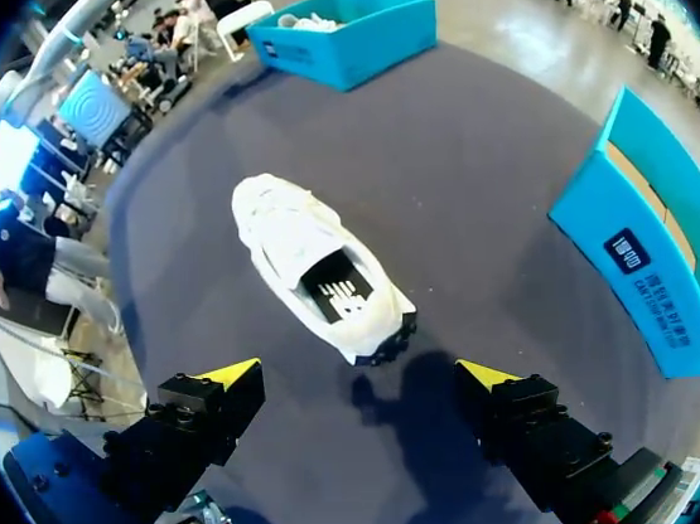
- The surface at <380, 134> — depth?
[1] 65.7 centimeters
[2] 113.5 centimeters
[3] 196.0 centimeters
[4] 38.0 centimeters
- 4
- The surface at <154, 387> — depth?
[1] 51.4 centimeters
[2] 32.5 centimeters
[3] 81.2 centimeters
- 2
- The surface at <498, 377> — depth?
[1] 4.2 centimeters
[2] 8.3 centimeters
[3] 2.2 centimeters
[4] 16.2 centimeters
- 2
- The surface at <563, 260> — depth?
[1] 26.0 centimeters
[2] 12.4 centimeters
- 1
- The surface at <315, 279> — depth?
[1] 27.8 centimeters
[2] 46.4 centimeters
- 1
- The surface at <312, 408> — depth?
[1] 27.2 centimeters
[2] 55.8 centimeters
- 1
